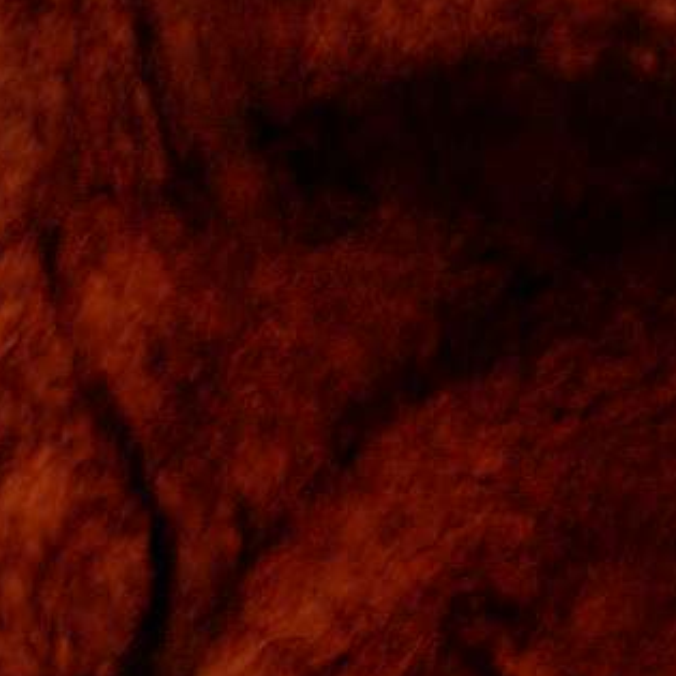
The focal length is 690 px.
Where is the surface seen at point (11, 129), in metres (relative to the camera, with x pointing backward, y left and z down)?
(-2.98, 1.46, -0.94)

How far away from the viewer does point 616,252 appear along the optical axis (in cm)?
168

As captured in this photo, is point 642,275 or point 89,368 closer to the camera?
point 642,275

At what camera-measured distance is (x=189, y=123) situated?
220 centimetres

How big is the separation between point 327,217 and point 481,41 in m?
0.67

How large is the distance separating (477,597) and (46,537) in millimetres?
1579

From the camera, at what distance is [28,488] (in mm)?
2686

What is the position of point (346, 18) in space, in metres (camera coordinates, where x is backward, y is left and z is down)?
(-1.85, -0.03, -0.92)

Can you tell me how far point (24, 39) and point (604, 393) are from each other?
274cm

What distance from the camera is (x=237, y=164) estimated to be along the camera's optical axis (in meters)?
2.15

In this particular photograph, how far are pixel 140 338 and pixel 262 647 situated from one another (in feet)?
3.42

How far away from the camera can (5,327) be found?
277cm

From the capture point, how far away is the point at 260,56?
2.00 m

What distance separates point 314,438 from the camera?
2.13 m

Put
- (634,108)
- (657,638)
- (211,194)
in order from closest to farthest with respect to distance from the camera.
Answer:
(634,108), (657,638), (211,194)

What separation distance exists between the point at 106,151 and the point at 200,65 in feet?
1.95

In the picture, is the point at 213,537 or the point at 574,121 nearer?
the point at 574,121

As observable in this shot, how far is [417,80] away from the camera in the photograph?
70.9 inches

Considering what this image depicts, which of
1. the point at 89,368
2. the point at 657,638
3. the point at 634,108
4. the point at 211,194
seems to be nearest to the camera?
the point at 634,108

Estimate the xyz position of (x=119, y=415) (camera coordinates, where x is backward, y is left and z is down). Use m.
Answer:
(-2.49, 0.76, 0.25)

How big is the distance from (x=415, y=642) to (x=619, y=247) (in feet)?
3.80

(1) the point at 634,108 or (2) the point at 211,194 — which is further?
(2) the point at 211,194

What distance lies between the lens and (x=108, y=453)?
8.25 ft
